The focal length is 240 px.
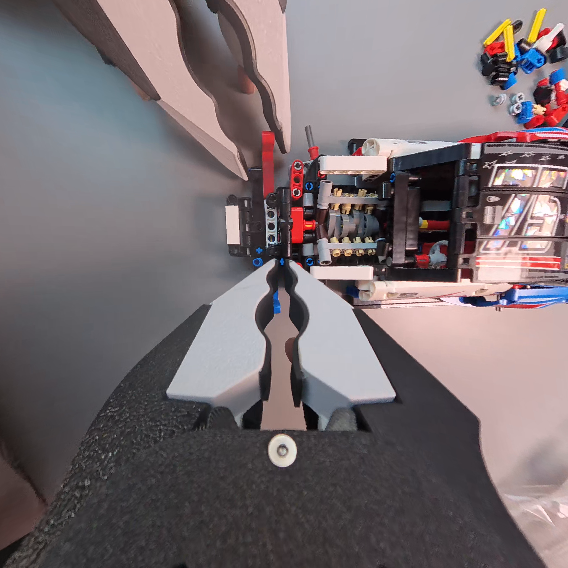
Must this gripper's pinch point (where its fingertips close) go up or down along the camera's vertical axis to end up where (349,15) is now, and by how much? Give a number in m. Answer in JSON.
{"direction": "up", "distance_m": 0.176}

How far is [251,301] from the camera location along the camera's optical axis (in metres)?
0.099

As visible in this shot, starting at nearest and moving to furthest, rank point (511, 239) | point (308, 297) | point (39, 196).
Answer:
point (308, 297) < point (511, 239) < point (39, 196)

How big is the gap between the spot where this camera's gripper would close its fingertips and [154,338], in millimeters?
115

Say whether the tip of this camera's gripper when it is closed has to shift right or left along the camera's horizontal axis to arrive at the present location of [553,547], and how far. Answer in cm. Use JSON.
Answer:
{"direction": "right", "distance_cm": 25.0}

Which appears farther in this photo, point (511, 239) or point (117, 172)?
point (117, 172)

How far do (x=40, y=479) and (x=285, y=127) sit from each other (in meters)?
0.309

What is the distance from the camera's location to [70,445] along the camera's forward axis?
0.180m

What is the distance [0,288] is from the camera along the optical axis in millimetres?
162

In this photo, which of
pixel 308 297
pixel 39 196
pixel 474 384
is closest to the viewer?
pixel 308 297

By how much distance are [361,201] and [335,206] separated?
0.017m

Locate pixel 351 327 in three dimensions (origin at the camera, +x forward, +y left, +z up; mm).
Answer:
(86, -24, -16)

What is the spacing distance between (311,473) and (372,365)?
3.6 cm

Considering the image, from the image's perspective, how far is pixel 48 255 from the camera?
0.536ft

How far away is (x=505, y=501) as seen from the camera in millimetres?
229

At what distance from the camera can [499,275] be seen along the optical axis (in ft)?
0.424

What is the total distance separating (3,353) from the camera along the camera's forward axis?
0.167 meters

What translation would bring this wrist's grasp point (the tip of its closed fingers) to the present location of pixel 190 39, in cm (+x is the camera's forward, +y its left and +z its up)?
(0.6, 6.2, 14.8)

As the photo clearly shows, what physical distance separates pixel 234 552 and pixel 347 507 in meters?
0.020

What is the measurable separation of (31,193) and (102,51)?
0.116m

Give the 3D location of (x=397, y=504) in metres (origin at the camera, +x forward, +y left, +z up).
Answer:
(0.043, -0.020, -0.039)

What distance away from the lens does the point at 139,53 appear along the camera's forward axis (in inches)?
4.04

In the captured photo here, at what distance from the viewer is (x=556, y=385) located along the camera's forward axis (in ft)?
0.756

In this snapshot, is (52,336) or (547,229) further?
(52,336)

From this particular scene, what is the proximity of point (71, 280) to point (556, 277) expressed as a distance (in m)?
0.304

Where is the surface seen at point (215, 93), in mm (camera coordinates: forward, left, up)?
(165, 47, 131)

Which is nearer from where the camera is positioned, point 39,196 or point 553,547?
point 39,196
